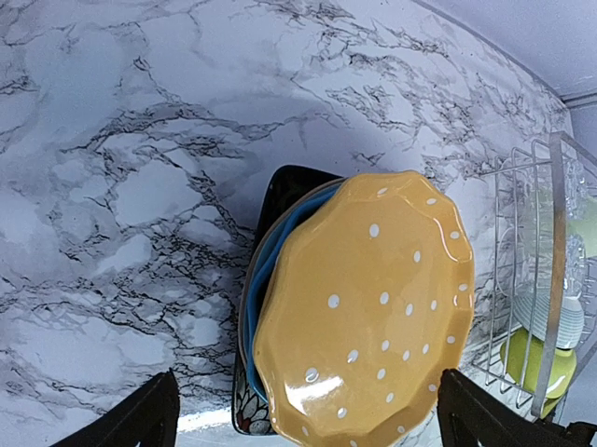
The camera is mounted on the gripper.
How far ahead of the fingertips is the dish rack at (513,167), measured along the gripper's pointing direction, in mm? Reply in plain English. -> The dish rack at (513,167) is 318 mm ahead.
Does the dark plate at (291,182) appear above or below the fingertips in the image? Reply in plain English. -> In the image, the dark plate at (291,182) is above the fingertips.
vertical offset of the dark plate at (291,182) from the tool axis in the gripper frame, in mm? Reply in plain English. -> Move 32 mm up.
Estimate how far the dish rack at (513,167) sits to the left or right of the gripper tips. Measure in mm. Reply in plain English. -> My estimate is 296 mm right.
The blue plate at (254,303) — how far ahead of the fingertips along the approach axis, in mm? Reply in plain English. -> Approximately 68 mm.
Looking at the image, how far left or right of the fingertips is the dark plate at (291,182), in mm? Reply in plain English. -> 10 mm left, approximately.
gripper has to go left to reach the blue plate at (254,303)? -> Yes
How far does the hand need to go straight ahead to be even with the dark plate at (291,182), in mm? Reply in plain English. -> 135 mm in the pointing direction.
